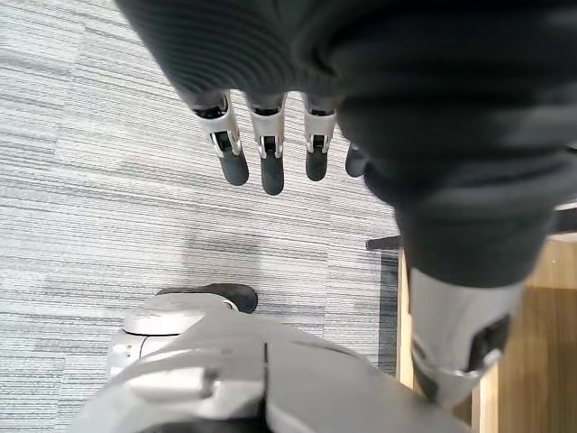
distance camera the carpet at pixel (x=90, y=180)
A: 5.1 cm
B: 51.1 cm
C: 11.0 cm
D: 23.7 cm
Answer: B
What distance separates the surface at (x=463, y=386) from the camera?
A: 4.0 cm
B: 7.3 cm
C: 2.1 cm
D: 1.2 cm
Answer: B
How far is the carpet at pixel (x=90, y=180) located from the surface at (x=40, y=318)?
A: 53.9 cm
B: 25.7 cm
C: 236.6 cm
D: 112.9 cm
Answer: B
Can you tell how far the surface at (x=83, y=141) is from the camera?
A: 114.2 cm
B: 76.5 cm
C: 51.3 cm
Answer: C
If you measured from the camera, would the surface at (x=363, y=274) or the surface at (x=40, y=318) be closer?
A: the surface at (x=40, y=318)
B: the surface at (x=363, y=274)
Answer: A
